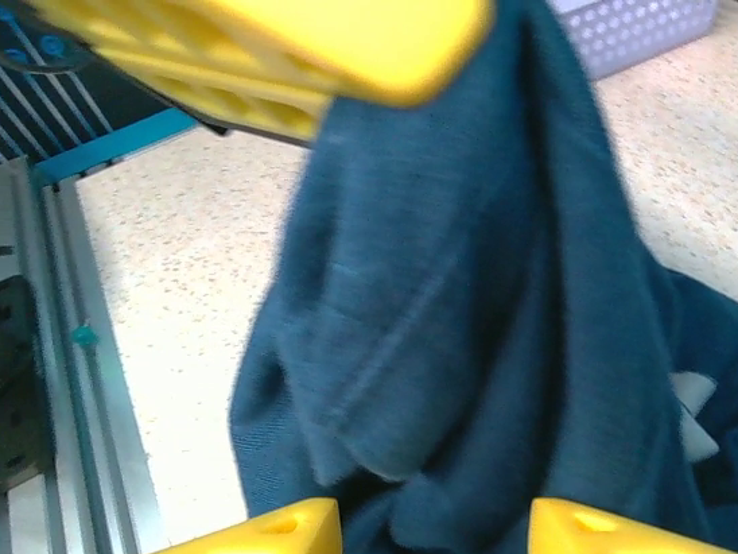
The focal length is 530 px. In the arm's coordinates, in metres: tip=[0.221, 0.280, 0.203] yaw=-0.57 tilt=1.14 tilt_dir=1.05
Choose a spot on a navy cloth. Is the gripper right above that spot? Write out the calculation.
Navy cloth: pixel (470, 337)
Going straight down, the gripper lands at: (434, 524)
Error right in the image ≈ 0.009 m
Error up in the image ≈ 0.015 m
Image right, in the arm's axes = (cos(yaw), sin(yaw)) = (cos(-0.57), sin(-0.57)) = (0.842, -0.540)
Image up, in the arm's axes = (-sin(yaw), cos(yaw)) = (0.540, 0.842)
Move = error right × image right + error up × image up = 0.009 × (0.842, -0.540) + 0.015 × (0.540, 0.842) = (0.016, 0.008) m
New position = tip + move = (0.221, 0.280) + (0.016, 0.008) = (0.237, 0.288) m
Distance to move = √(0.016² + 0.008²) = 0.018 m
Lined up (within 0.02 m)? 0.018 < 0.02, so yes
